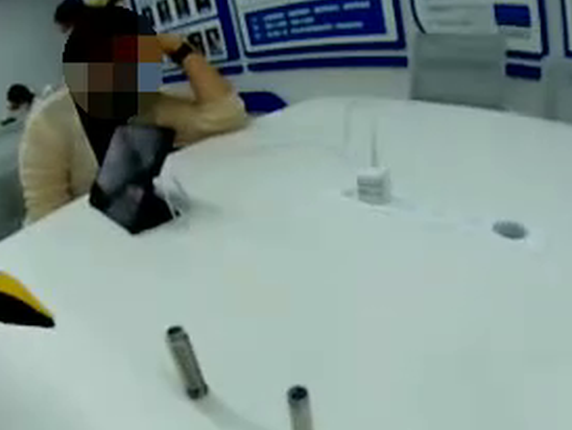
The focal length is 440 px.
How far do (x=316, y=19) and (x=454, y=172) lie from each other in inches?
82.50

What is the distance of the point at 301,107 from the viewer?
44.63 inches

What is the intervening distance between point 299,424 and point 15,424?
23.1 cm

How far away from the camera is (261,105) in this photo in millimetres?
2970

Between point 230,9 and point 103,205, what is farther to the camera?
point 230,9

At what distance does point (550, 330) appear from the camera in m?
0.287

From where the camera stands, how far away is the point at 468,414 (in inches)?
9.22

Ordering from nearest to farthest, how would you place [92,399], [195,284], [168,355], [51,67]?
[92,399], [168,355], [195,284], [51,67]

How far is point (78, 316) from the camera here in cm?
39.4

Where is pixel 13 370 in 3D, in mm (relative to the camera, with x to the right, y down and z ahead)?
(-248, 134, 326)

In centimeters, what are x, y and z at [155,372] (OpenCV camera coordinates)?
(-9.9, 11.9, 30.7)

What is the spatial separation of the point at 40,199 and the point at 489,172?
89.7 centimetres

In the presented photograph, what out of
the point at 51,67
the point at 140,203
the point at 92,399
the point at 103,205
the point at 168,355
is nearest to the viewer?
the point at 92,399

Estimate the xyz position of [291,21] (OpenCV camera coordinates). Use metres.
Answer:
(0.061, -1.185, 2.502)

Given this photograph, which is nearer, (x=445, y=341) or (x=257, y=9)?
(x=445, y=341)

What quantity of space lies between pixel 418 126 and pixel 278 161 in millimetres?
308

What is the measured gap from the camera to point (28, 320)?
0.736 ft

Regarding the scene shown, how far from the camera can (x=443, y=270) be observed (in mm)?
381

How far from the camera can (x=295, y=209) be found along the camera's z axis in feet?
1.766

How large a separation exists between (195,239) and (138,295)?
114mm

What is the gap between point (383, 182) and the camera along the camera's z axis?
0.502 meters

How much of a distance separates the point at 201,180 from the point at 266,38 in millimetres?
2252

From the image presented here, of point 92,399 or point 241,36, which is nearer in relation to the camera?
point 92,399
